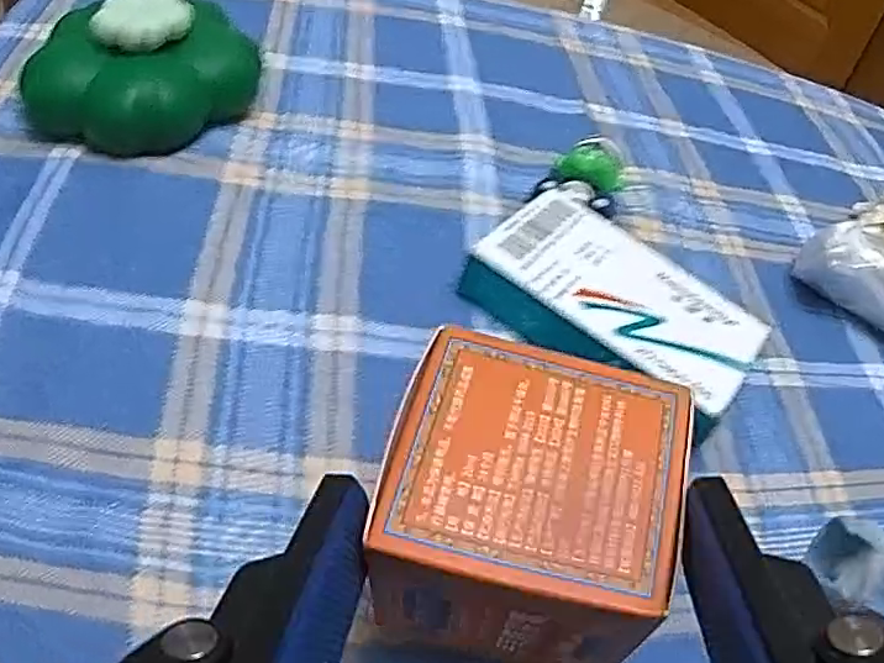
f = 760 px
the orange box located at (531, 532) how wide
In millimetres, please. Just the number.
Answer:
47
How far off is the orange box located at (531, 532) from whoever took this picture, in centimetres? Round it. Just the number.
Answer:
11
